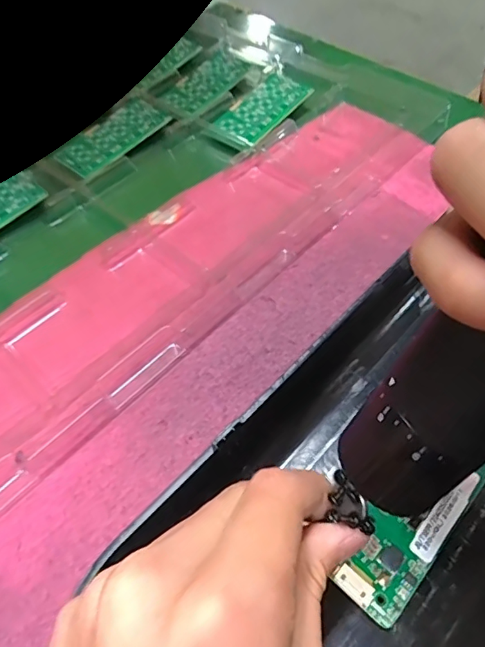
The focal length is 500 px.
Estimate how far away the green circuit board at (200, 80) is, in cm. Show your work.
Opposite edges: (174, 109), (237, 57)
True span ≈ 7.6 cm
Span in the image = √((237 − 174)² + (109 − 57)²) = 82 px
Depth = focal length × true span / span in the image = 500 × 7.6 / 82 = 46.3 cm
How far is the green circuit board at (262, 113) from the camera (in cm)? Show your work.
Opposite edges: (225, 137), (293, 80)
True span ≈ 7.7 cm
Span in the image = √((293 − 225)² + (137 − 80)²) = 89 px
Depth = focal length × true span / span in the image = 500 × 7.7 / 89 = 43.3 cm
